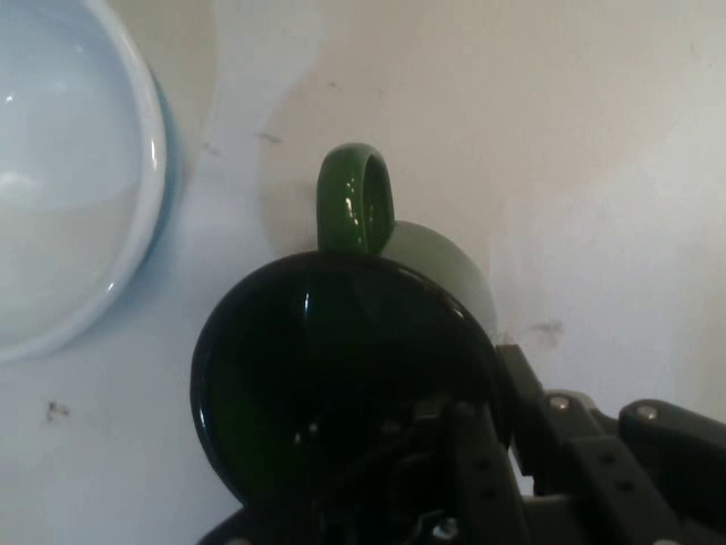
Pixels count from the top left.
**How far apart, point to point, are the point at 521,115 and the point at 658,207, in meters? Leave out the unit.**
0.064

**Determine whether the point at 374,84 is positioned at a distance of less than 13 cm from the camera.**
Nope.

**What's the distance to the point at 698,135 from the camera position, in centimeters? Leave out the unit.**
26.5

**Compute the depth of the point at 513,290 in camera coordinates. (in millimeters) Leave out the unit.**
280

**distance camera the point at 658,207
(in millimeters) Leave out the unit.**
269

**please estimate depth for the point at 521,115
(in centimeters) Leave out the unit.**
27.5

